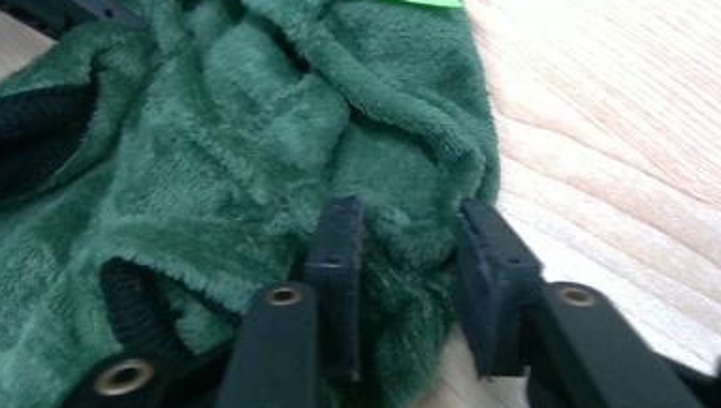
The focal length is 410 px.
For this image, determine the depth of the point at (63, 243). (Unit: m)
0.096 m
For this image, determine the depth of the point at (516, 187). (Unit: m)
0.116 m
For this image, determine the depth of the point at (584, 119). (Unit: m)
0.119 m
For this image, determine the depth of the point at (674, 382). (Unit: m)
0.047 m
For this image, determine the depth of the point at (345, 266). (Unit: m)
0.070 m
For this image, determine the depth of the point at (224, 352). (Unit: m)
0.063 m
